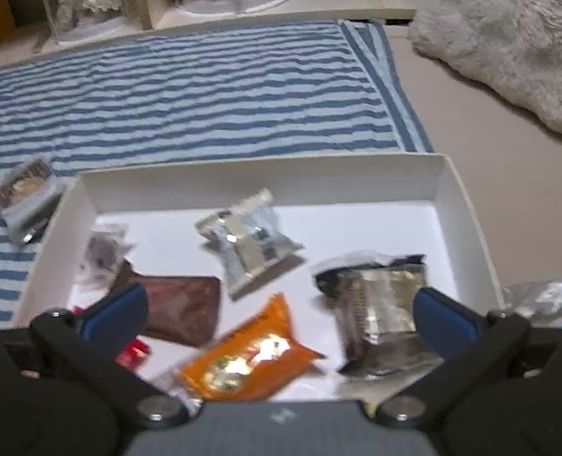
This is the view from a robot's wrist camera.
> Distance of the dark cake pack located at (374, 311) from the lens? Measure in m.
0.240 meters
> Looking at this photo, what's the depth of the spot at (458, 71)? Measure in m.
0.457 meters
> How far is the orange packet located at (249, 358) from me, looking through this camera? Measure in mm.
234 millimeters
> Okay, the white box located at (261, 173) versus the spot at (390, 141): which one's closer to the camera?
the white box located at (261, 173)
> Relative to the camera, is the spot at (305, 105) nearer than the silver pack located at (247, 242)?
no
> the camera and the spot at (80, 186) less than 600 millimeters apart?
yes
